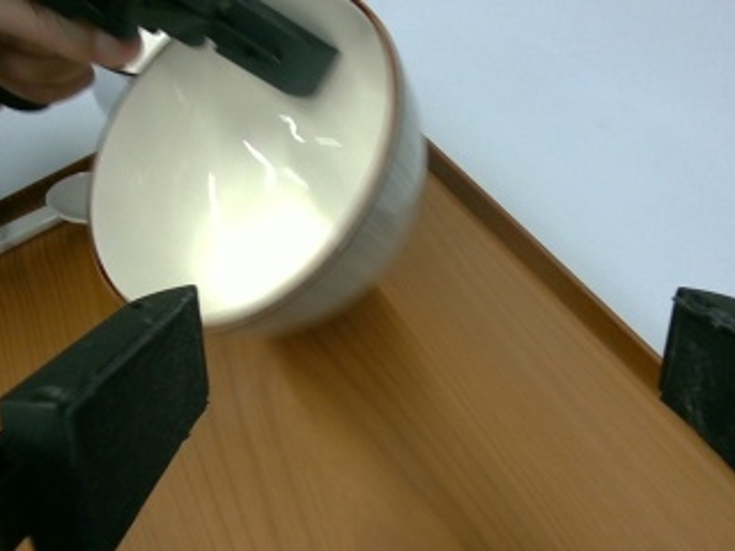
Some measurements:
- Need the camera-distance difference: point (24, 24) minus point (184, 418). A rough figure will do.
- Estimated 10 cm.
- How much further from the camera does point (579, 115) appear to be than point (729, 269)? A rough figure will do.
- Approximately 6 cm.
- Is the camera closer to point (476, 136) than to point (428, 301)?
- No
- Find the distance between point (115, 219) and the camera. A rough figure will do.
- Approximately 19 cm.
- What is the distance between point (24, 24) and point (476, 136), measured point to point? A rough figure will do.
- Around 21 cm.
